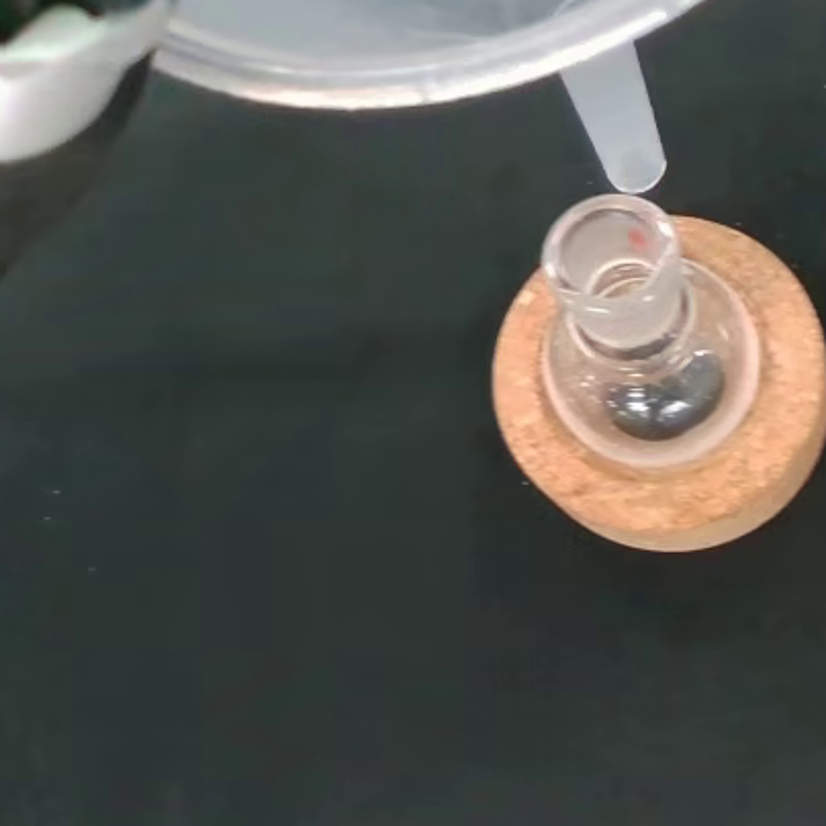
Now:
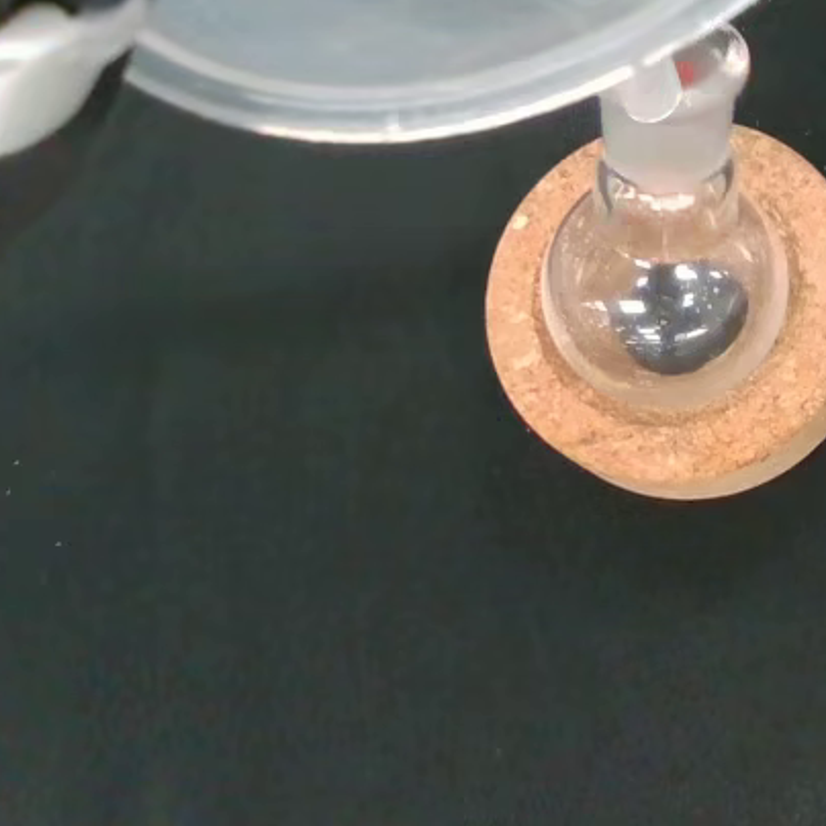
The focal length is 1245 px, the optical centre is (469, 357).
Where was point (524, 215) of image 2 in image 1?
[530, 292]
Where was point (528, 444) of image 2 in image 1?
[526, 495]
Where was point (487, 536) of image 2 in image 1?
[486, 580]
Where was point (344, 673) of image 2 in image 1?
[350, 701]
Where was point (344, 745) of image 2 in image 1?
[347, 767]
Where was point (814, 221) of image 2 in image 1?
[783, 311]
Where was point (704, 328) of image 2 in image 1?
[685, 399]
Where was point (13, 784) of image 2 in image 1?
[38, 796]
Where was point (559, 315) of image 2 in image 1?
[558, 382]
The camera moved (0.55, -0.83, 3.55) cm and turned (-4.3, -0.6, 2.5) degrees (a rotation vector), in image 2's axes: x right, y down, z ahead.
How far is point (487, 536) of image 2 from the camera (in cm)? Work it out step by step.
Match in image 1: (486, 580)
Lens distortion: small
With the camera's turn undone = (486, 580) rotated by (4.3, 0.6, -2.5) degrees = (506, 484)
Disparity in y = 484 - 536 = -52 px
Pixels from centre = 484 - 357 = 127 px
Depth = (focal length * move down - pixels from centre * move ahead) / disparity = (1245 * (-0.83) - 127 * 3.55) / (-52) = (-1033.35 - 450.85) / (-52) = -1484.2 / (-52) = 28.5 cm
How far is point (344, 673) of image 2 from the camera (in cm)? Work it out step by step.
Match in image 1: (350, 701)
Lens distortion: small
With the camera's turn undone = (350, 701) rotated by (4.3, 0.6, -2.5) degrees = (378, 607)
Disparity in y = 607 - 673 = -66 px
Pixels from centre = 607 - 357 = 250 px
Depth = (focal length * move down - pixels from centre * move ahead) / disparity = (1245 * (-0.83) - 250 * 3.55) / (-66) = (-1033.35 - 887.5) / (-66) = -1920.85 / (-66) = 29.1 cm
